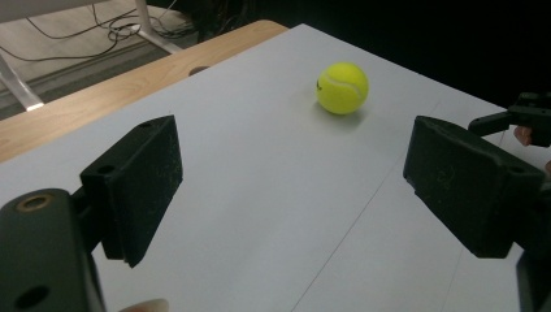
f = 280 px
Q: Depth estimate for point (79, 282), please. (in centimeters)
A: 5 cm.
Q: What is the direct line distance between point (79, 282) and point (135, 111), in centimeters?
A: 34 cm.
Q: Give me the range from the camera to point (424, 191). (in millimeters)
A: 93 mm.
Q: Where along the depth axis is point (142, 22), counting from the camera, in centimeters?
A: 176 cm.
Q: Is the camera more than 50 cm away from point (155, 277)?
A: No.
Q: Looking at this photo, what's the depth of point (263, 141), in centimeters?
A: 33 cm.
